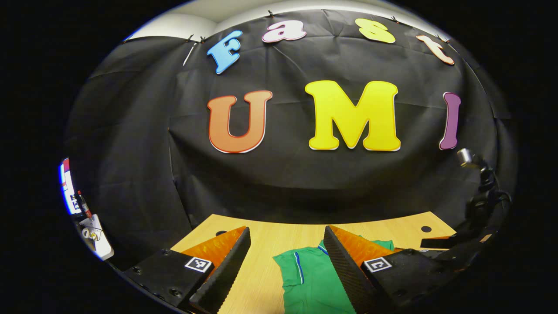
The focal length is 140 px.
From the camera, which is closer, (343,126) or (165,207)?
(343,126)

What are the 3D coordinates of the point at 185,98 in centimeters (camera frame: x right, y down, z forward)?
(-44.5, -33.2, 50.4)

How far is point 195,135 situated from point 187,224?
616 millimetres

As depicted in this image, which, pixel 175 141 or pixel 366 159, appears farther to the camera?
pixel 175 141

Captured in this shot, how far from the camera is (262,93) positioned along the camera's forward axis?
0.472 metres

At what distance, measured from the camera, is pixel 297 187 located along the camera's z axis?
49.3cm

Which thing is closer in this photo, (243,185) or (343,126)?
(343,126)

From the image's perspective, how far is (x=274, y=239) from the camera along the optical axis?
393mm

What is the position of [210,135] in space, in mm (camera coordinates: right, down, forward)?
(-275, -108, 520)

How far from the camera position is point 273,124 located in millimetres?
478

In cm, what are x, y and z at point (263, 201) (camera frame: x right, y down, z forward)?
(-5.7, 19.4, 53.3)

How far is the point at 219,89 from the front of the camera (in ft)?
1.647

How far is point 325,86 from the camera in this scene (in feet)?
1.344

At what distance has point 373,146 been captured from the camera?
40.2cm

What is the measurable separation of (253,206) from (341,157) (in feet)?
1.346

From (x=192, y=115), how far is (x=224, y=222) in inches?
21.36

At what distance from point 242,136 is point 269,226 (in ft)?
1.310

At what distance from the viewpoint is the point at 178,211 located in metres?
0.592

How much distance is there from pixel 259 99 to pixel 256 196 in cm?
42.7

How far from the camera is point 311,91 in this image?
1.387 feet

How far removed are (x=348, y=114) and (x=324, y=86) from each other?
0.141 meters
